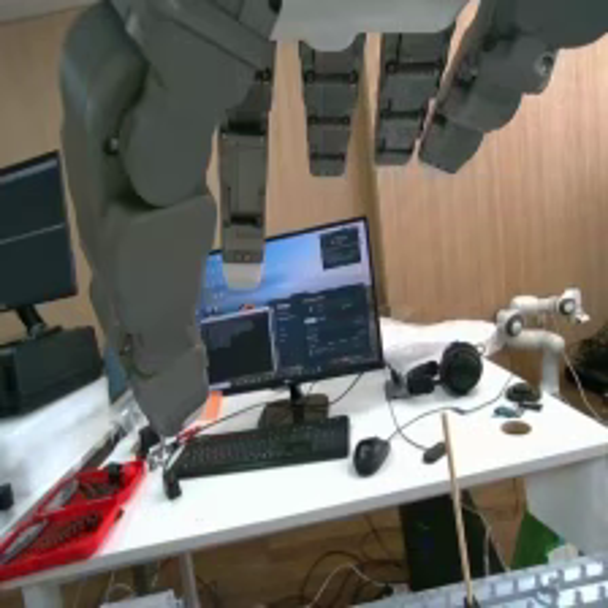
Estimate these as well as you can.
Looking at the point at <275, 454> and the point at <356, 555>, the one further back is the point at <356, 555>.
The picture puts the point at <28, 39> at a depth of 2.64 meters.
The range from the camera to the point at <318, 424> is 0.96 meters.
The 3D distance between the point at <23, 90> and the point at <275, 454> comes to 3.03 meters.
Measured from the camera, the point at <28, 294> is 1.13 meters away.
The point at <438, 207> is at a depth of 2.52 meters.
